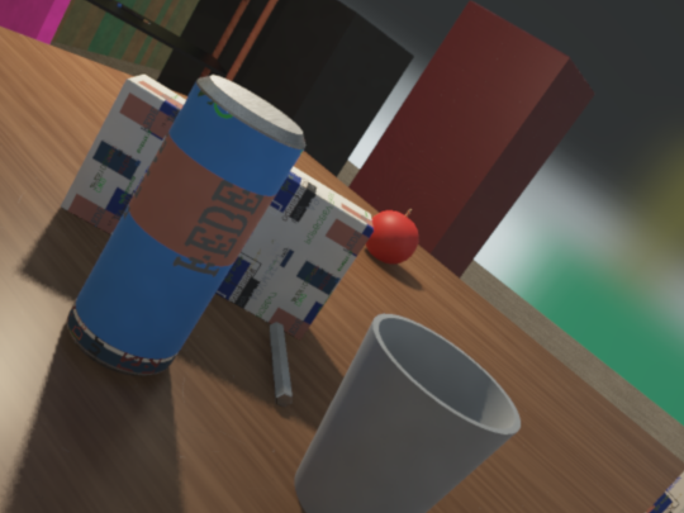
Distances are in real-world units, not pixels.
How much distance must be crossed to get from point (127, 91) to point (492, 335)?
1.621 feet

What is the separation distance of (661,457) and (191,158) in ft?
2.135

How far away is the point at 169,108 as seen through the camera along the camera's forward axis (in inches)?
15.60

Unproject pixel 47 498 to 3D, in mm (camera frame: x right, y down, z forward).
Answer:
(-99, 81, 227)

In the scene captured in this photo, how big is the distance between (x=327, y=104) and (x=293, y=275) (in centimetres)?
223.7

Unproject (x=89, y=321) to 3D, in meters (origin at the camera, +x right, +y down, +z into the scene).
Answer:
(-0.111, 0.028, 0.298)

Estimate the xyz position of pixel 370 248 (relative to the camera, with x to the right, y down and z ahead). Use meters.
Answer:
(0.031, -0.008, 0.729)

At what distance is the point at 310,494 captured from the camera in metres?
0.296

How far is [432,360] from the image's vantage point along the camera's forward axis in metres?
0.332

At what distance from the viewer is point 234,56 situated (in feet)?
8.731

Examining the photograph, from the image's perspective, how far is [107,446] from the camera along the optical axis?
0.864 feet

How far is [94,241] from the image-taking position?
15.84 inches

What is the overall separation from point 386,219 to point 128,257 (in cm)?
45.4

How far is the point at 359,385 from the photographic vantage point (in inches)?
11.10

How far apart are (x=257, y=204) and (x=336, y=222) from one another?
0.446ft

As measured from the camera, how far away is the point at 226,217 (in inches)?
11.11

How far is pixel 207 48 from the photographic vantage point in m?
2.740
